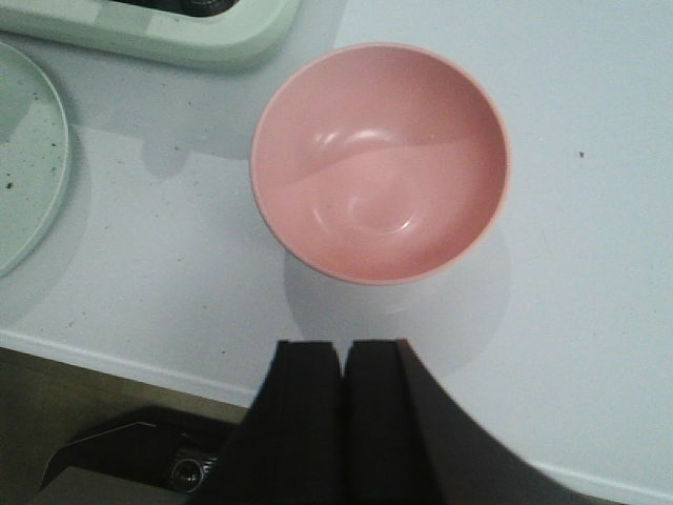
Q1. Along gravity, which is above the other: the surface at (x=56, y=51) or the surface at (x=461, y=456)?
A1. The surface at (x=461, y=456).

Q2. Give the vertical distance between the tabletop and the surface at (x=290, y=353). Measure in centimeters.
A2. 20.4 cm.

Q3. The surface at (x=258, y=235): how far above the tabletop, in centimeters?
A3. 0.0 cm.

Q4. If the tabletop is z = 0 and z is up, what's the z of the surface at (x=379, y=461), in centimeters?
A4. 22.5 cm.

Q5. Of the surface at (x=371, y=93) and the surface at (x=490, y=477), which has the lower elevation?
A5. The surface at (x=371, y=93).

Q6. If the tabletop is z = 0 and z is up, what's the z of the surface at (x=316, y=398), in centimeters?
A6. 21.7 cm.

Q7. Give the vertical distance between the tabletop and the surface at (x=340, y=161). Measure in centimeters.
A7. 1.6 cm.

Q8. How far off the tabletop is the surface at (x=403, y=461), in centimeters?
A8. 22.5 cm.

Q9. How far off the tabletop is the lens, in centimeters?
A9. 30.8 cm.

